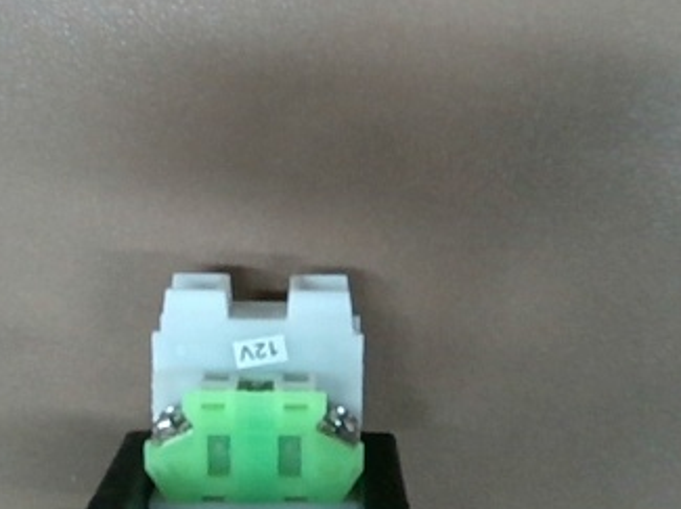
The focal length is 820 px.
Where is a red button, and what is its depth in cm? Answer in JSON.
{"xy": [256, 476], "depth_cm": 13.7}
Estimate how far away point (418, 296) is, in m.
0.162
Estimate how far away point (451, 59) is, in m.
0.154
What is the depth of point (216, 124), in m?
0.156
